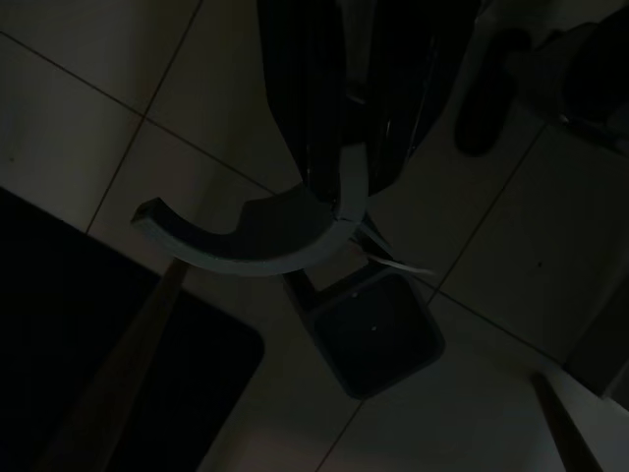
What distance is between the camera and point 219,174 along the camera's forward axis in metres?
0.684

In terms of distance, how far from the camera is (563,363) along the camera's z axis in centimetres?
73.1

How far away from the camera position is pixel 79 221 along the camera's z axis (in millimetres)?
701

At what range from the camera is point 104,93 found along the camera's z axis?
0.664 m

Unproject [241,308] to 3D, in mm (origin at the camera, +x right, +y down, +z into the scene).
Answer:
(-143, 124, 741)

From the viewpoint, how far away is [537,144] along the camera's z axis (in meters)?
0.661

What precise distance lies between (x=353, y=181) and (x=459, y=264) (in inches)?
26.21

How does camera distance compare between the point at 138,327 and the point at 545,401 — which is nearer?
the point at 138,327

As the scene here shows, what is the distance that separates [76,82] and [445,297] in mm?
749

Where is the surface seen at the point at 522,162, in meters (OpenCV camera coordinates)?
(0.352, -0.137, 0.668)

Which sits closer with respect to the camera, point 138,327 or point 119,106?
point 138,327

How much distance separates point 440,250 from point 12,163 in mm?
778

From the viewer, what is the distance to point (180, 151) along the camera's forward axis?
2.225 feet

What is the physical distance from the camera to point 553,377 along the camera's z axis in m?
0.734

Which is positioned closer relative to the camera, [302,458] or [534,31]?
[534,31]

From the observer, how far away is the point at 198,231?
12.1 centimetres

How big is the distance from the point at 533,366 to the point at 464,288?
20.3 cm
